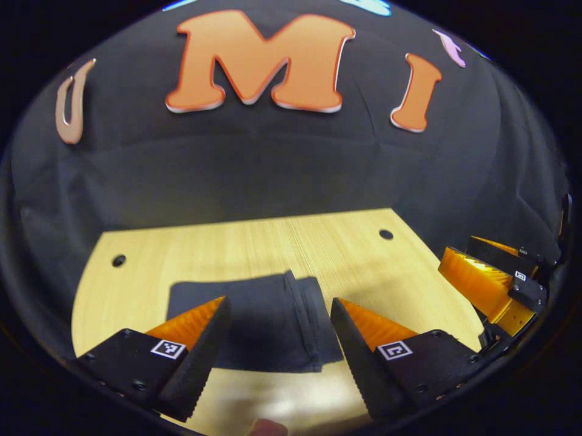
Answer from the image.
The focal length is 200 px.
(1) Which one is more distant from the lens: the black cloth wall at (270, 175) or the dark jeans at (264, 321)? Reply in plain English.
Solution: Out of the black cloth wall at (270, 175) and the dark jeans at (264, 321), the one further from the camera is the black cloth wall.
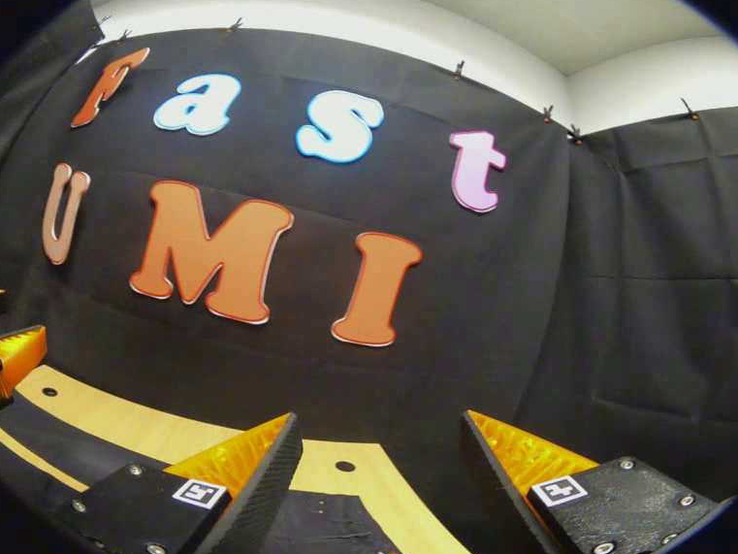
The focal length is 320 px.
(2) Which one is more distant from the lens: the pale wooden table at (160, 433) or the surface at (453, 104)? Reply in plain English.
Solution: Out of the pale wooden table at (160, 433) and the surface at (453, 104), the one further from the camera is the surface at (453, 104).
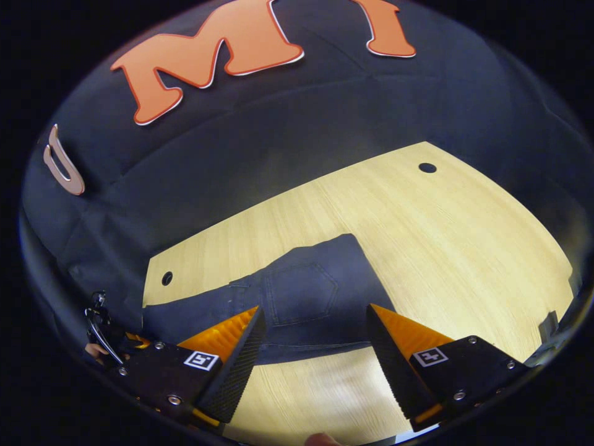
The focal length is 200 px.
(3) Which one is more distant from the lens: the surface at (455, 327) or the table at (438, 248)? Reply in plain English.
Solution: Out of the surface at (455, 327) and the table at (438, 248), the one further from the camera is the table at (438, 248).
